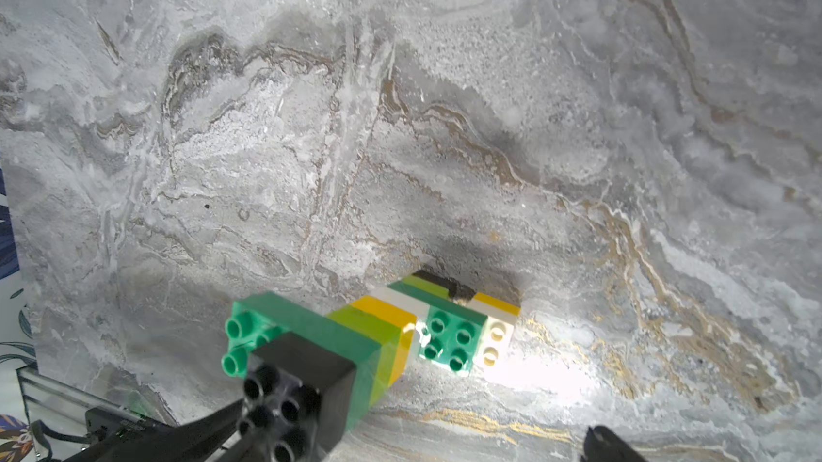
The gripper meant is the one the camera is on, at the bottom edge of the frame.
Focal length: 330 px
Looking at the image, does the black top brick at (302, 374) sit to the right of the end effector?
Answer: No
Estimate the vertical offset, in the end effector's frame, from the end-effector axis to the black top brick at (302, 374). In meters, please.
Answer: 0.007 m up
